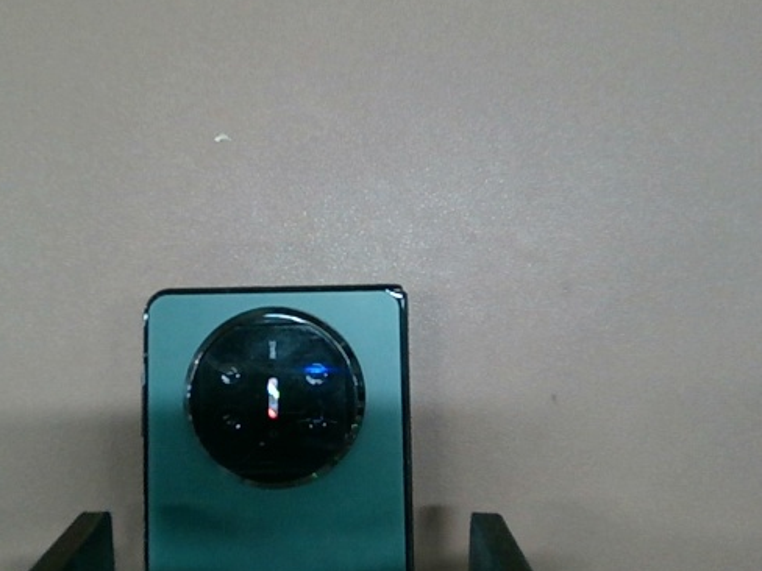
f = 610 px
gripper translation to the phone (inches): 0.1 to the left; 0.9 up; 0.2 back
